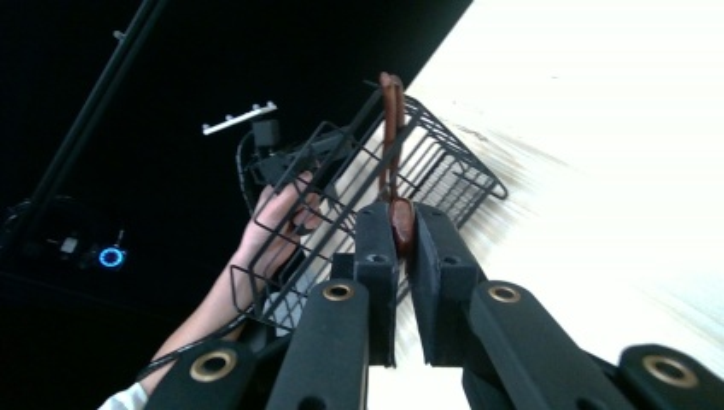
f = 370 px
<question>Camera distance of the spot at pixel column 205, row 193? Tell me briefly.</question>
<answer>It's 111.8 centimeters away.</answer>
<question>depth of the basket located at column 444, row 171 relative to the spot at pixel column 704, row 181, how much more
Tell me briefly.</question>
<answer>About 16.8 centimeters.</answer>
<question>How much farther away does the spot at pixel column 108, row 361 sit than the spot at pixel column 137, row 48? Tell me briefly.</question>
<answer>22.1 centimeters.</answer>
<question>Measure how far the spot at pixel column 108, row 361 and the basket located at column 444, row 171 are from each other. Tell me briefly.</question>
<answer>Roughly 116.1 centimeters.</answer>
<question>Find which of the spot at pixel column 229, row 192 and the spot at pixel column 501, row 43 lies farther from the camera. Tell me briefly.</question>
<answer>Farther: the spot at pixel column 229, row 192</answer>
<question>What is the distance between the camera and the spot at pixel column 531, row 69? Tell me briefly.</question>
<answer>About 37.5 centimeters from the camera.</answer>
<question>Please give distance of the spot at pixel column 501, row 43 from the spot at pixel column 229, row 192. Tell me briefly.</question>
<answer>Close to 92.7 centimeters.</answer>
